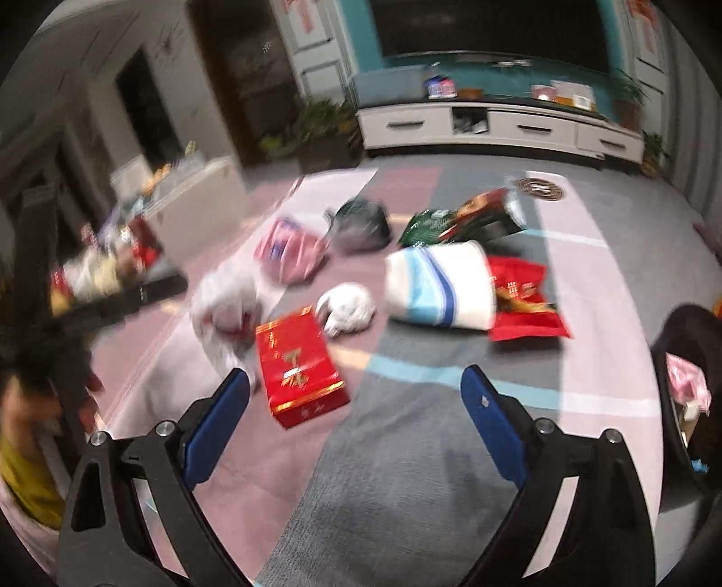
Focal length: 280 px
Q: How far into the scene is the red box located at column 298, row 364, counting from the camera?
A: 0.201 metres.
Q: please estimate depth for the red wrapper located at column 524, row 300
A: 0.178 metres.
Q: Could you estimate how far the white plastic bag located at column 224, row 303 is from the camera?
A: 0.221 metres.
Q: between the white-and-blue paper cup located at column 440, row 285 and the spot at pixel column 251, row 95 which is further from camera
A: The spot at pixel column 251, row 95.
Q: Find out if the spot at pixel column 212, row 449 is farther than 0.04 metres from the camera
(Y/N)
A: Y.
Q: Find the real distance, not the image one, between the crumpled tissue located at column 348, row 307 and the red wrapper located at column 524, row 300.
A: 0.138 metres.
Q: From where the camera stands, is the crumpled tissue located at column 348, row 307 or the spot at pixel column 251, row 214 closer?
A: The crumpled tissue located at column 348, row 307.
